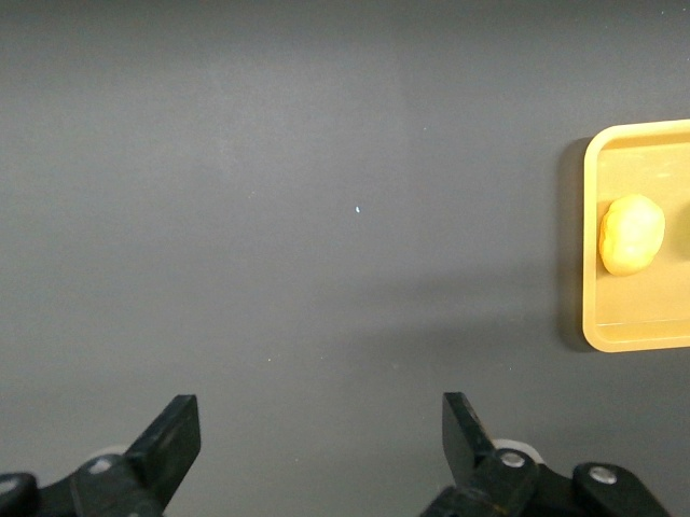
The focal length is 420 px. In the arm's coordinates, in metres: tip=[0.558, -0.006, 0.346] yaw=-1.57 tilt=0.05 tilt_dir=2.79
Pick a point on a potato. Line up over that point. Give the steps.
Potato: pixel (631, 234)
Going straight down, the gripper lands at: (345, 274)
Error right in the image ≈ 0.314 m
Error up in the image ≈ 0.047 m
Image right, in the arm's axes = (cos(yaw), sin(yaw)) = (cos(-1.57), sin(-1.57)) = (0.001, -1.000)
Image up, in the arm's axes = (-sin(yaw), cos(yaw)) = (1.000, 0.001)
Move = error right * image right + error up * image up = 0.314 * (0.001, -1.000) + 0.047 * (1.000, 0.001) = (0.047, -0.314) m
Target = tip + move = (0.558, -0.006) + (0.047, -0.314) = (0.605, -0.320) m
Distance to move = sqrt(0.047^2 + (-0.314)^2) = 0.317 m
Lined up already (within 0.02 m)? 0.317 >= 0.02, so no
